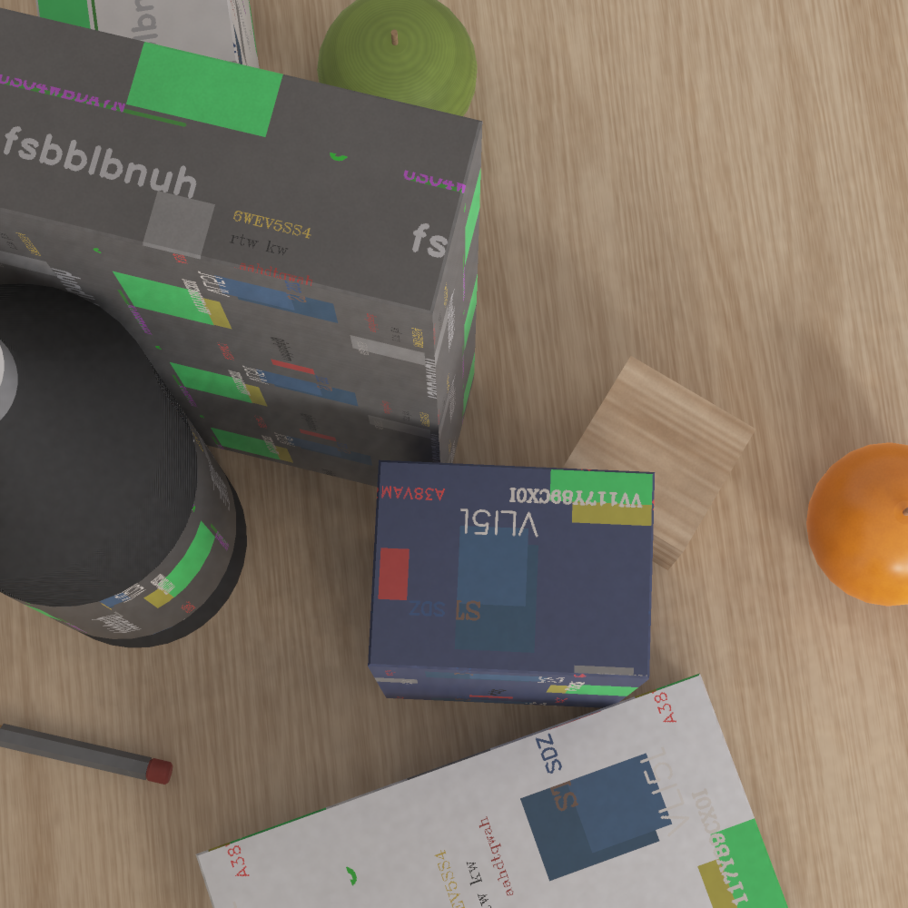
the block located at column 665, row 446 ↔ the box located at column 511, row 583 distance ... 0.142 metres
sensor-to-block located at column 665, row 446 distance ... 0.759 metres
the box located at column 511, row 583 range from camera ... 0.640 metres
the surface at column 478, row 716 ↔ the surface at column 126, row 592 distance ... 0.194 metres
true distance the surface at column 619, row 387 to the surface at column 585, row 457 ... 0.031 metres
